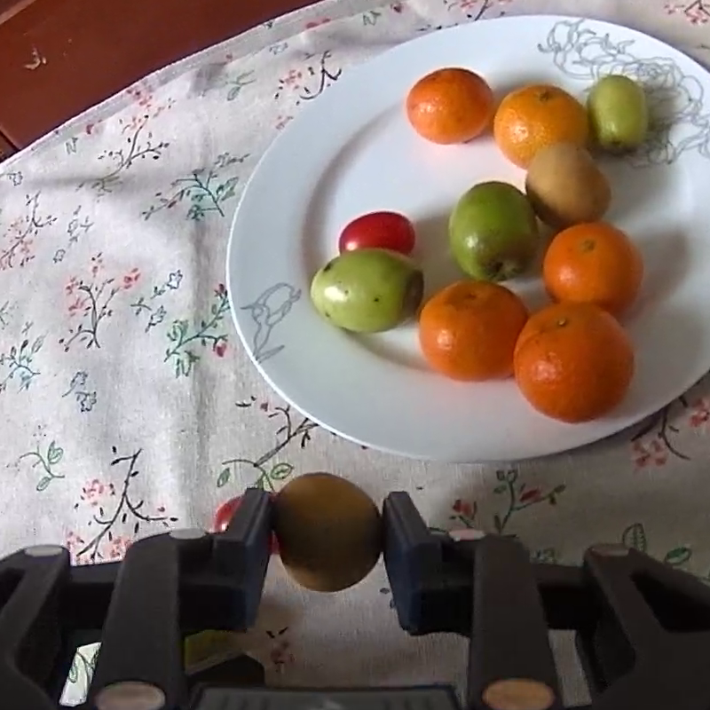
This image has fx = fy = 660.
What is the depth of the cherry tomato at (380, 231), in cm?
23.2
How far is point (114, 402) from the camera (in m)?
0.27
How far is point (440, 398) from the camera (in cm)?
19.6
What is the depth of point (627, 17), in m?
0.25
